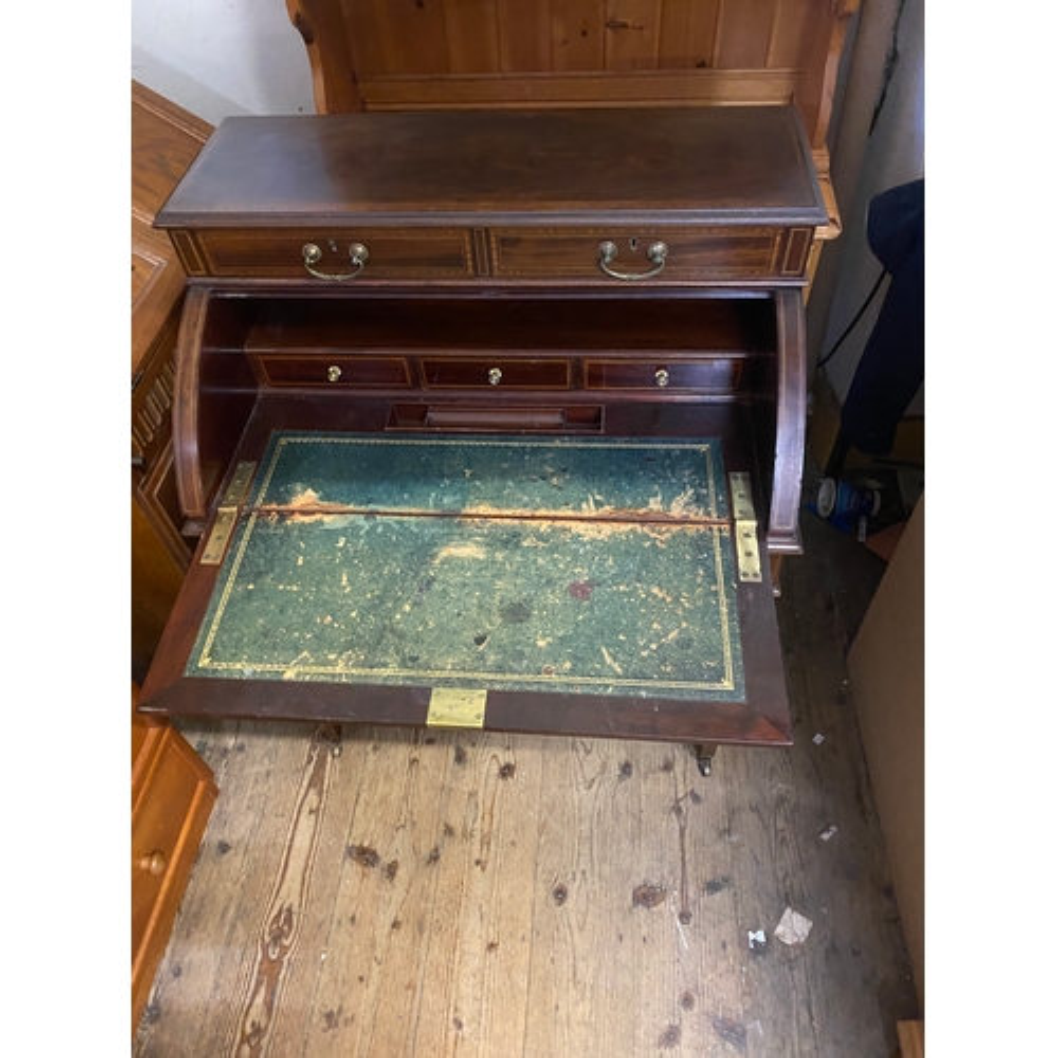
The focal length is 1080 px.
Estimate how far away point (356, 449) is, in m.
1.37
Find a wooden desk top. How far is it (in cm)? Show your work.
Location: (506, 170)
Edge pixels: (176, 189), (811, 163)
Size in pixels = √((811 - 176)² + (189 - 163)²) = 636 px
Real size ≈ 69.4 cm
Depth = focal length × real size / size in pixels = 1080 × 69.4 / 636 = 117.8 cm
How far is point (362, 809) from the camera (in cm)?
155.8
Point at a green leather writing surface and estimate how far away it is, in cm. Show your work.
Location: (483, 566)
Edge pixels: (221, 570), (733, 570)
Size in pixels = 733 - 221 = 512 px
Real size ≈ 58.6 cm
Depth = focal length × real size / size in pixels = 1080 × 58.6 / 512 = 123.6 cm
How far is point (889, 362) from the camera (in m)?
1.43
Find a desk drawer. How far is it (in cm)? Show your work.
Location: (635, 252)
Edge pixels: (491, 254), (779, 252)
Size in pixels = √((779 - 491)² + (254 - 252)²) = 288 px
Real size ≈ 30.8 cm
Depth = focal length × real size / size in pixels = 1080 × 30.8 / 288 = 115.5 cm
